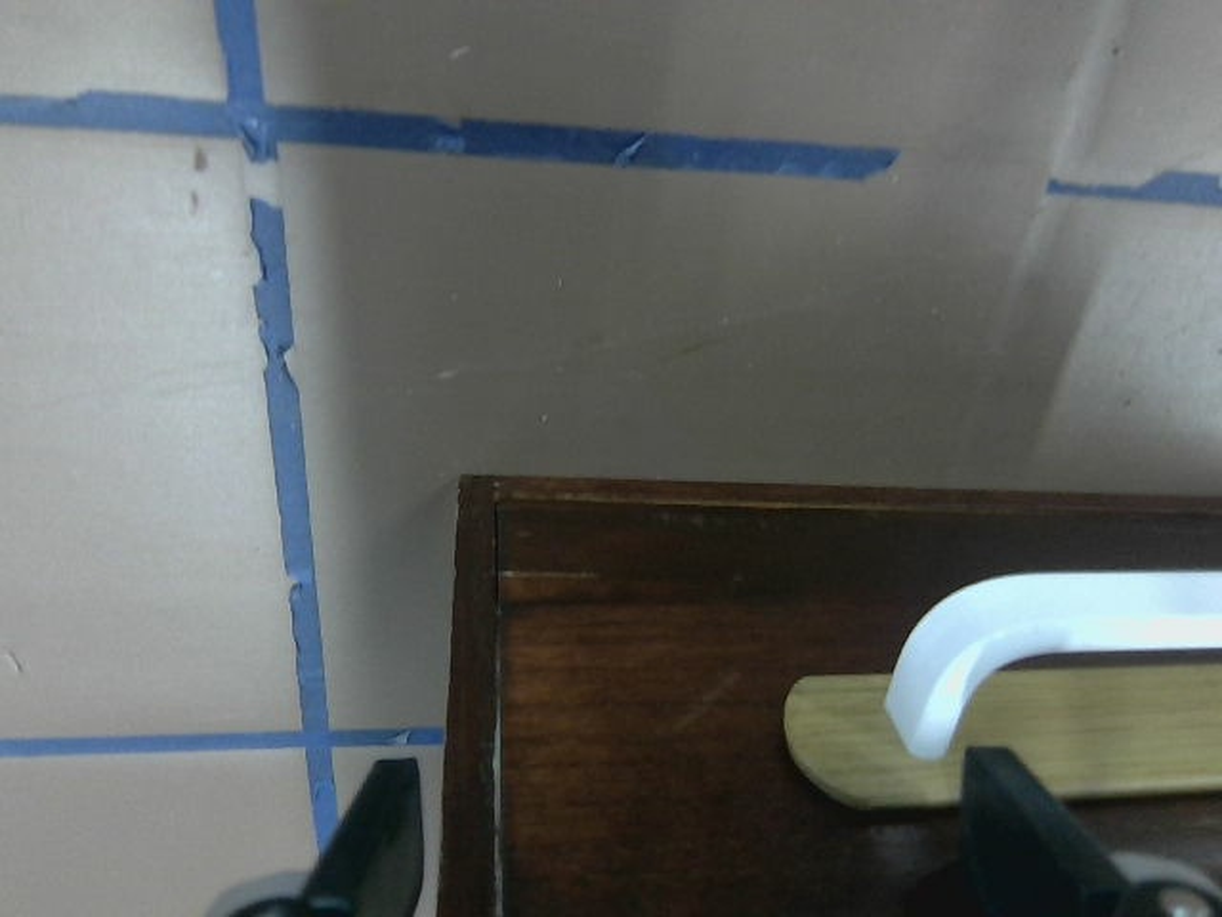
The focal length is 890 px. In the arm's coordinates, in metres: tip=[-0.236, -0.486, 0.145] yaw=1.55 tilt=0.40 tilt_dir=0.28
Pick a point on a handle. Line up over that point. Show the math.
Handle: at (1117, 621)
Going straight down, the gripper lands at: (595, 413)
Offset right in the image ≈ 0.108 m
Offset up in the image ≈ -0.005 m
Image right, in the arm's axes = (cos(yaw), sin(yaw)) = (cos(1.55), sin(1.55)) = (0.021, 1.000)
Image up, in the arm's axes = (-sin(yaw), cos(yaw)) = (-1.000, 0.021)
Move = offset right × image right + offset up × image up = 0.108 × (0.021, 1.000) + (-0.005) × (-1.000, 0.021) = (0.007, 0.108) m
Target = tip + move = (-0.236, -0.486) + (0.007, 0.108) = (-0.229, -0.378) m
Distance to move = √(0.007² + 0.108²) = 0.108 m
Lined up to begin with (within 0.02 m)? 0.108 ≥ 0.02, so no
